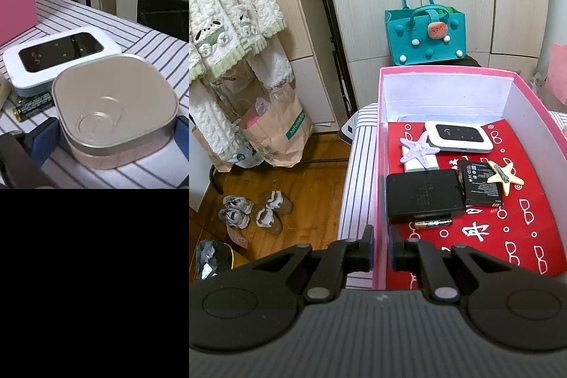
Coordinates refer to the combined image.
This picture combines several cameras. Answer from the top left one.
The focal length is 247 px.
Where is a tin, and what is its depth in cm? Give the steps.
Position in the image: (116, 101)
Edges: (60, 125), (176, 95)
Span in pixels = √((176 - 60)² + (125 - 95)²) = 120 px
Physical span ≈ 6.8 cm
Distance = focal length · physical span / span in pixels = 247 · 6.8 / 120 = 14.0 cm
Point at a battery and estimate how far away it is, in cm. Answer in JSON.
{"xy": [32, 104], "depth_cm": 17.6}
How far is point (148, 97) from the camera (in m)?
0.140
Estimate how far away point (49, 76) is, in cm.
18.6
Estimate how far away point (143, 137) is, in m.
0.122
